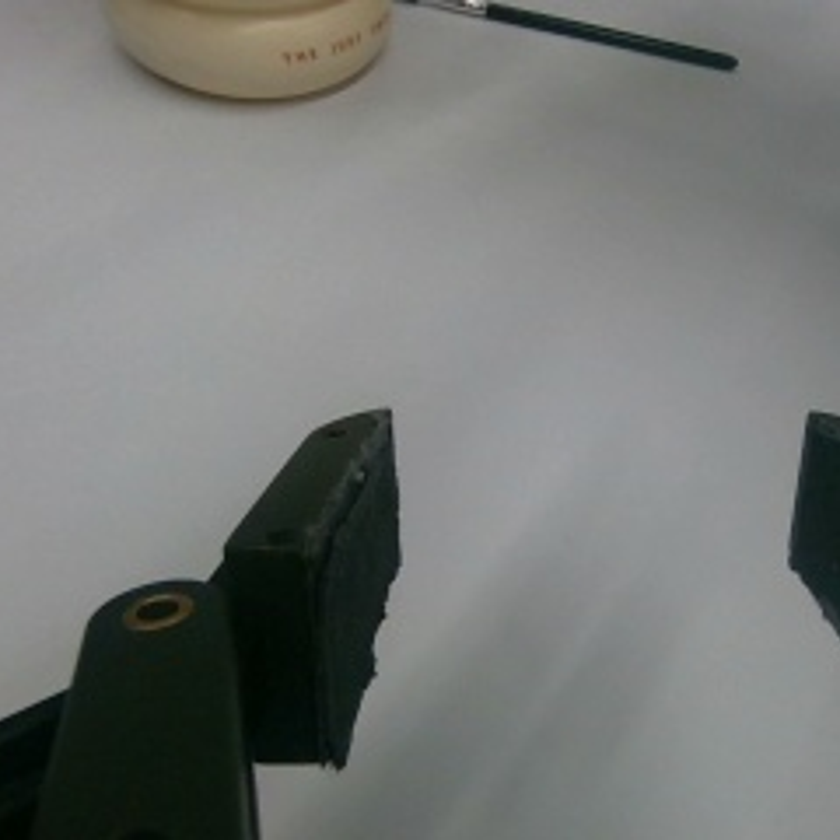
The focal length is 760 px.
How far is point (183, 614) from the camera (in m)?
0.07
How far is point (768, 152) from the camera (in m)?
0.30
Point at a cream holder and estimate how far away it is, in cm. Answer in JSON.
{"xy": [236, 47], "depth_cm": 25.3}
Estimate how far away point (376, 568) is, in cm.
8.8
